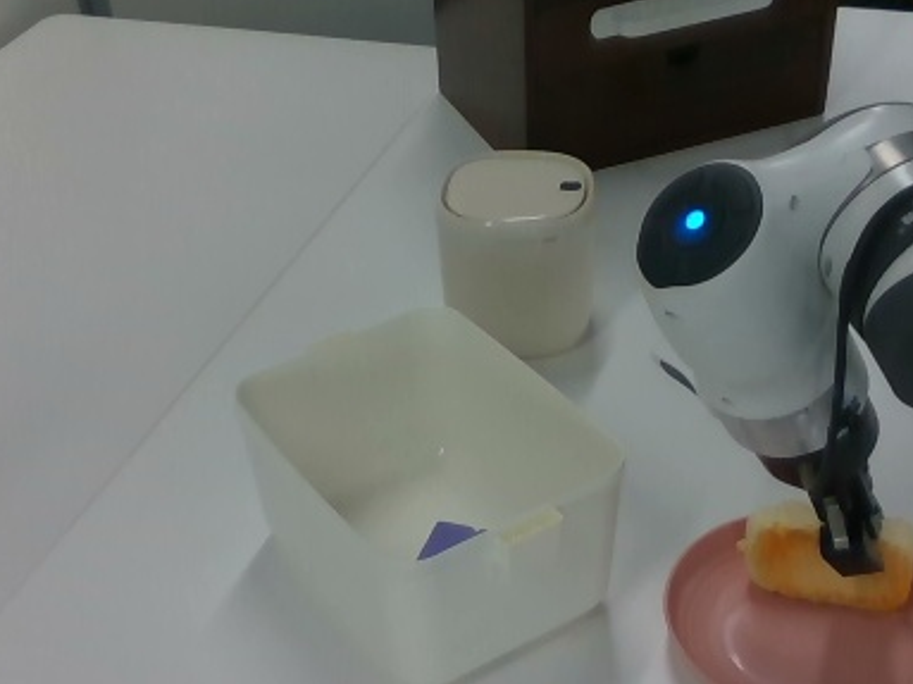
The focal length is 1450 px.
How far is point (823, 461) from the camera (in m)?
0.838
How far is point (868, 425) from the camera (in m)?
0.848
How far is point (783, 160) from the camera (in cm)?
72.4
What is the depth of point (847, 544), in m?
0.881
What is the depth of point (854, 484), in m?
0.896
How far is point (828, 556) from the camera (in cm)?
88.7
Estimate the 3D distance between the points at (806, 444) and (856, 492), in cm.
11.9
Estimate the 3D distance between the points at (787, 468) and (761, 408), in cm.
8.2
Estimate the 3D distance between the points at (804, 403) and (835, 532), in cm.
13.8
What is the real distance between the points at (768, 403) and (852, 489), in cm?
14.9
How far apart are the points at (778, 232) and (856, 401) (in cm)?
15.3
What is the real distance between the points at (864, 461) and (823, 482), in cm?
2.7
